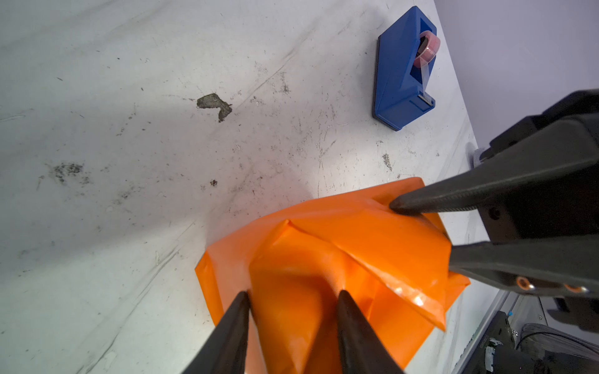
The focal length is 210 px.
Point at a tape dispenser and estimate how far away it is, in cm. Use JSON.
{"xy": [401, 71], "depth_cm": 29.8}
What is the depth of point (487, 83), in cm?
49.4
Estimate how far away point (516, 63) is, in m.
0.455
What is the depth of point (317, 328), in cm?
8.3
